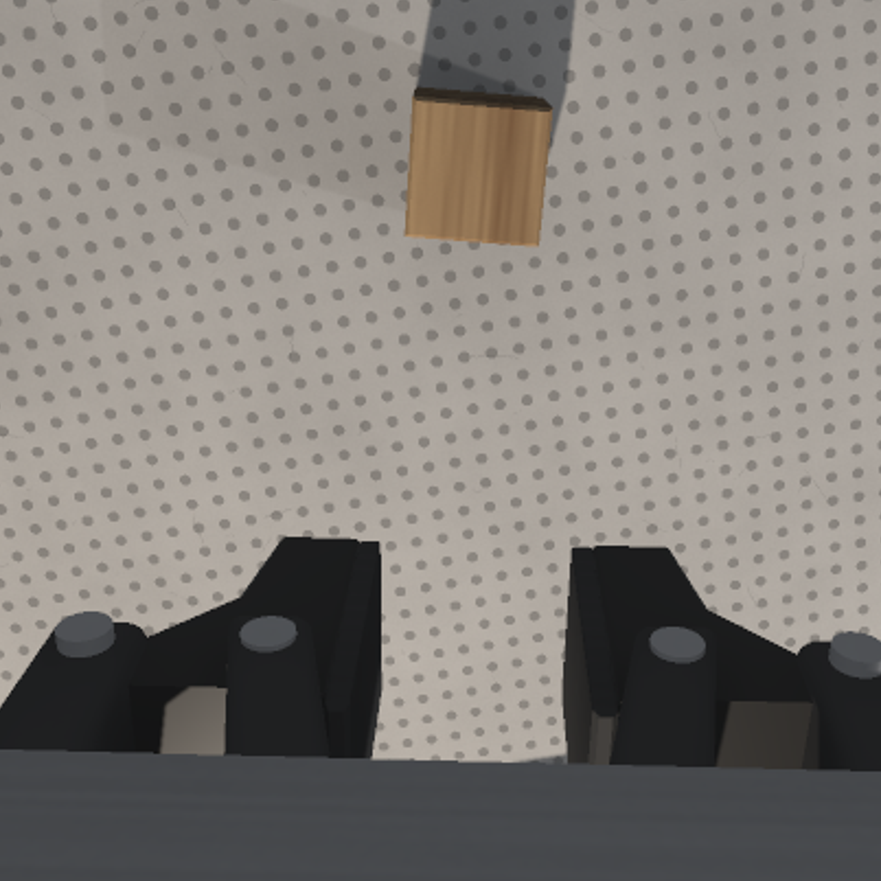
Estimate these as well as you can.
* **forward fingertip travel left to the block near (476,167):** 182 millimetres.
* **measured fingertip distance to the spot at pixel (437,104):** 185 millimetres.
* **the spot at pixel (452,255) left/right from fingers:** 10 millimetres left.
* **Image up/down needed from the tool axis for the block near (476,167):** Up.
